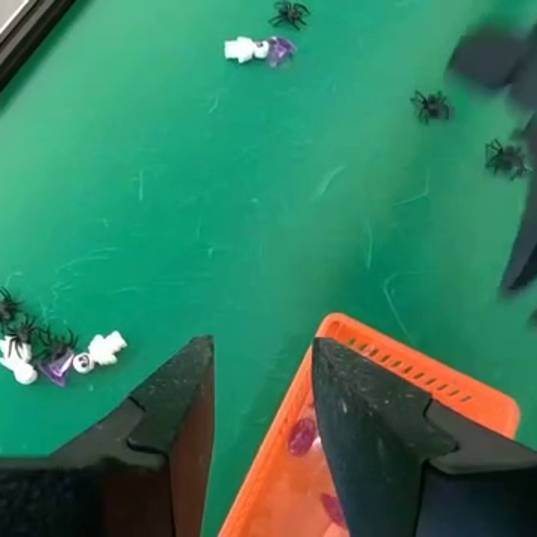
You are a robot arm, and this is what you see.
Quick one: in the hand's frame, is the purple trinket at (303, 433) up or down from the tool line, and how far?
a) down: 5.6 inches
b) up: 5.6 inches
a
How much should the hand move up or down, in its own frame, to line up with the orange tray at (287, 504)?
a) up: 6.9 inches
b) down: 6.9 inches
b
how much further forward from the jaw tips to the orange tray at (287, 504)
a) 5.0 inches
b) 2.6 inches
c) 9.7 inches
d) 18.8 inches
a
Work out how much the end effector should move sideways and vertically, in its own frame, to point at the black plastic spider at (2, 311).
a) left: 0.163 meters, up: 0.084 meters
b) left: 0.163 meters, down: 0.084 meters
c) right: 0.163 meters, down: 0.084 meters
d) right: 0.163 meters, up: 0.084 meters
b
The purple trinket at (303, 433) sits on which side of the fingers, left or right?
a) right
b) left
a
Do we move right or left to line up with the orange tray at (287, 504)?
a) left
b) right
b
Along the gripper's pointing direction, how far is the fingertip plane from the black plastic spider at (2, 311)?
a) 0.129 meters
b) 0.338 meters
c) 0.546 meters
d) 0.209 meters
d
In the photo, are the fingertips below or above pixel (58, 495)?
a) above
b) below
a
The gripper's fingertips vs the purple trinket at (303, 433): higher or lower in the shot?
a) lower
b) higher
b
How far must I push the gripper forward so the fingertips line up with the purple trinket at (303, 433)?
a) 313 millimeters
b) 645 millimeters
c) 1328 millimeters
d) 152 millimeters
d
